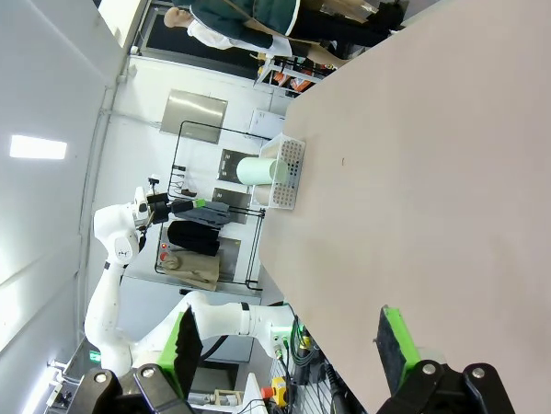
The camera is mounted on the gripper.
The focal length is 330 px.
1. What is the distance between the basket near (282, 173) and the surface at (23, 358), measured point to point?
314 centimetres.
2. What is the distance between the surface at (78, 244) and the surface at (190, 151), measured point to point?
183 centimetres.
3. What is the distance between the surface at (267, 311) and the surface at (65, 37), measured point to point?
257 centimetres.
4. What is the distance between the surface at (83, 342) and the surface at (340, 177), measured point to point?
485 centimetres.
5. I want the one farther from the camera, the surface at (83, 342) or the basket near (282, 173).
The surface at (83, 342).
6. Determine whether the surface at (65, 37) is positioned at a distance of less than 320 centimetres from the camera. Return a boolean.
True
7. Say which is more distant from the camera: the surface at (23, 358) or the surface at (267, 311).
The surface at (23, 358).
